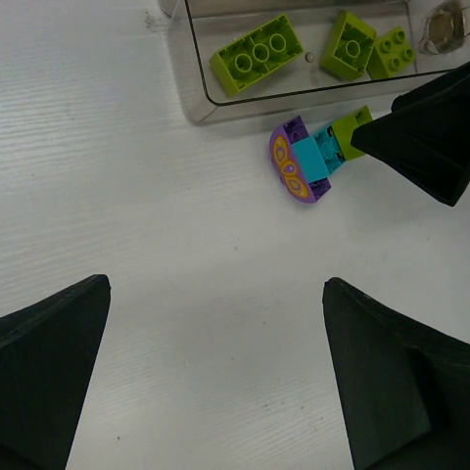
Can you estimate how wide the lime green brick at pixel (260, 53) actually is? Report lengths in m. The lime green brick at pixel (260, 53) measures 0.031 m across.
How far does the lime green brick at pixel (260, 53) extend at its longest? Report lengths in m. In real life, the lime green brick at pixel (260, 53) is about 0.069 m long.
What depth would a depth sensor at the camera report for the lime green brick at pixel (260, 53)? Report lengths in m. The distance between the lens and the lime green brick at pixel (260, 53) is 0.280 m.
